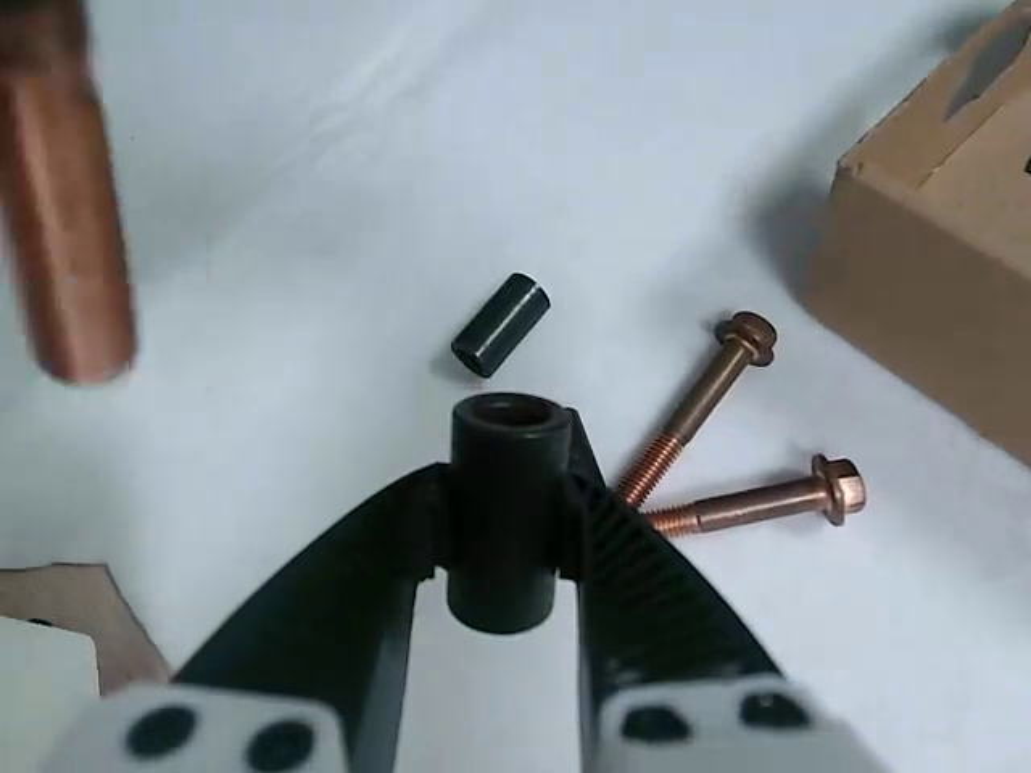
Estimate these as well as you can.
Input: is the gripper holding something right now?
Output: yes, it is
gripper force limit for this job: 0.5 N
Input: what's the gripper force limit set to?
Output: 0.5 N
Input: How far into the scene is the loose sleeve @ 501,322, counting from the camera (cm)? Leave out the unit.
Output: 24.0
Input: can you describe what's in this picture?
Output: a gripper holds a dark cylinder over a white surface with another dark cylinder, two copper-colored bolts, a blurry copper-colored rod and cardboard boxes around the edges.
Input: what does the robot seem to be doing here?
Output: it seems to be picking up small dark sleeves, maybe to sort or assemble them with the bolts.
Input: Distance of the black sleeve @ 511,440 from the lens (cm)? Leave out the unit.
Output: 11.9
